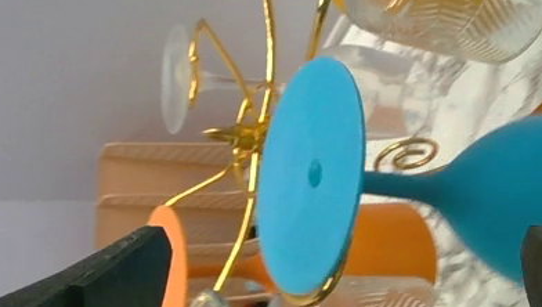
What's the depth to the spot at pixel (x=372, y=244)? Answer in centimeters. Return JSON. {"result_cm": 37.4}
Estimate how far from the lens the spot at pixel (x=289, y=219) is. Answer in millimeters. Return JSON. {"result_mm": 199}
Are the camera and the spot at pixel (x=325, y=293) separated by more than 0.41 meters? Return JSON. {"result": false}
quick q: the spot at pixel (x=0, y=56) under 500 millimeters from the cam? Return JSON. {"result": false}
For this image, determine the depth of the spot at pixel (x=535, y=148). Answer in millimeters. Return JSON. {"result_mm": 215}
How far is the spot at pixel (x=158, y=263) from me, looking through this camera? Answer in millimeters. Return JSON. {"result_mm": 148}
